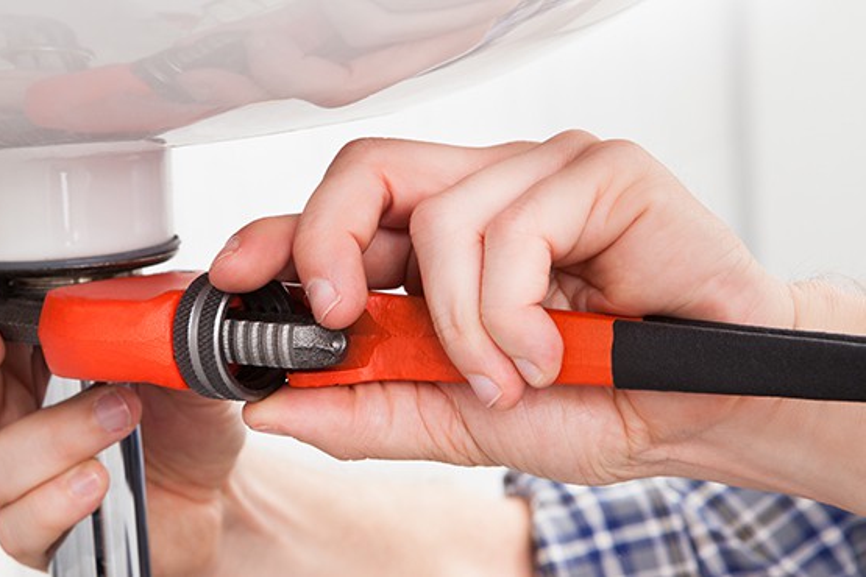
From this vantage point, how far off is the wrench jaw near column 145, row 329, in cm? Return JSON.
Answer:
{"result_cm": 62.2}
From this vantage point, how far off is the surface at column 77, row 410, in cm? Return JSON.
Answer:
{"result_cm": 73.7}
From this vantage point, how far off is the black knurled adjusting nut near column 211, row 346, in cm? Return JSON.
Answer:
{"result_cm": 61.1}
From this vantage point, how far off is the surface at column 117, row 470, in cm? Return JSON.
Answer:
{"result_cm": 75.3}
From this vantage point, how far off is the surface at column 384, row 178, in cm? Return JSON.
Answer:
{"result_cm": 67.1}
